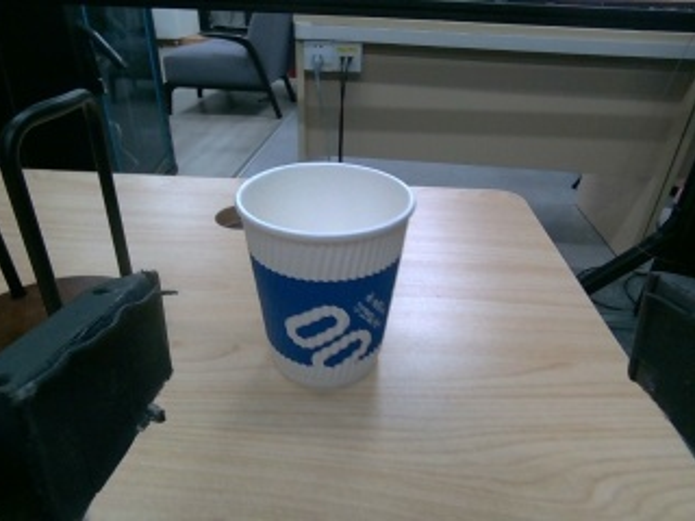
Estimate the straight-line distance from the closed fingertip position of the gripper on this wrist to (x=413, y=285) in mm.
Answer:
205

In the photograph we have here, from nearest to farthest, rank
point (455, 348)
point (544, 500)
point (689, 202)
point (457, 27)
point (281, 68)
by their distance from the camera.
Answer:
point (544, 500), point (455, 348), point (689, 202), point (457, 27), point (281, 68)

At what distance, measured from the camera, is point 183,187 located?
0.45m

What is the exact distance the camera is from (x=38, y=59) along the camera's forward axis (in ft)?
4.16

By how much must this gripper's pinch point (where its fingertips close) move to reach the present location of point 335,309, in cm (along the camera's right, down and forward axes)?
(-1.7, 1.4, 8.9)

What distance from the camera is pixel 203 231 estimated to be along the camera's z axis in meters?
0.38

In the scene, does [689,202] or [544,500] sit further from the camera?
[689,202]

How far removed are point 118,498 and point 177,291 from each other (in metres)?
0.14

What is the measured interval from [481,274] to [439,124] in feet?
4.08

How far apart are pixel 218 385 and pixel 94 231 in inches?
8.22

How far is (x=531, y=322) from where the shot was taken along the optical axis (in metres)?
0.28

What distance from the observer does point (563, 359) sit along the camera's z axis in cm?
25.5

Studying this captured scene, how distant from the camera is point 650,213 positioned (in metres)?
1.56

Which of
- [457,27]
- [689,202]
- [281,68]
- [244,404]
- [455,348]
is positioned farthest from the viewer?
[281,68]

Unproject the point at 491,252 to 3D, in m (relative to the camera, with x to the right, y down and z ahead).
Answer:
(0.110, -0.006, 0.356)

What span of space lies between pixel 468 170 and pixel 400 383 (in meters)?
2.35

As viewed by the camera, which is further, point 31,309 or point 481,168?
point 481,168

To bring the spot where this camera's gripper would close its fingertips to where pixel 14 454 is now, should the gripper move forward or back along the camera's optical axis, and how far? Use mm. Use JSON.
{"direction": "back", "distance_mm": 58}

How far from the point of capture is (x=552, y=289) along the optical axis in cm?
31.3

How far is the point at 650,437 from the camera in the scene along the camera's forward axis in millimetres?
211

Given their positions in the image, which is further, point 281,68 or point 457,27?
point 281,68

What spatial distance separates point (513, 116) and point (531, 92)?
8.2 cm

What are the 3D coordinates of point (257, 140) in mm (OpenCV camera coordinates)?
(-529, -711, 2797)

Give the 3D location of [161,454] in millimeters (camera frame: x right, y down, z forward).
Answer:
(-78, 82, 199)

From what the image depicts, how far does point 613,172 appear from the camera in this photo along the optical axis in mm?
1514

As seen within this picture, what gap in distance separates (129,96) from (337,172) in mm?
1747

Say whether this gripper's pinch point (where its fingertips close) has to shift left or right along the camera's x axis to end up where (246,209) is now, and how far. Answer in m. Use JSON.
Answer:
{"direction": "left", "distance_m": 0.055}
